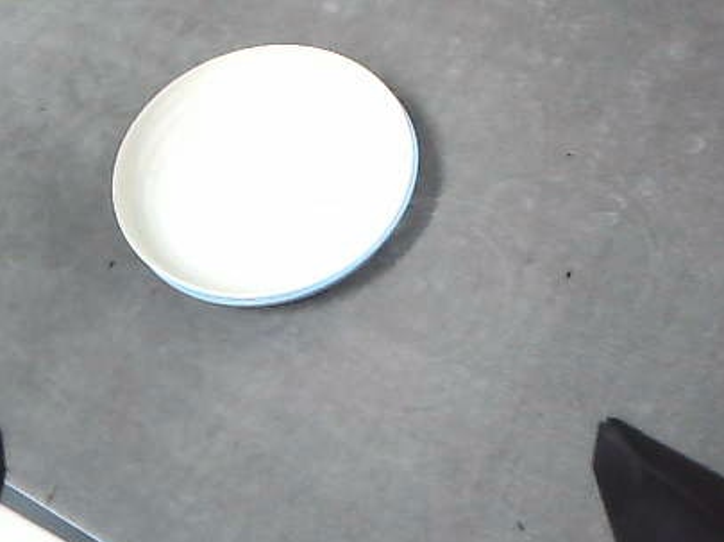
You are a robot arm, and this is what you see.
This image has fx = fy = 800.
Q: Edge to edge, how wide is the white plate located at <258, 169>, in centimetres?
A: 20.1 centimetres, roughly.
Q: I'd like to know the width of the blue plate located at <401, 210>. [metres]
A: Around 0.201 metres, I'd say.
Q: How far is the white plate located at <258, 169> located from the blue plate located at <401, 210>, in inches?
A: Best guess: 4.3 inches.
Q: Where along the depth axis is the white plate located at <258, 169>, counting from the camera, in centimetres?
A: Around 55.7 centimetres.
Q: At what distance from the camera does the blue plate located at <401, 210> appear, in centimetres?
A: 50.7 centimetres or so.
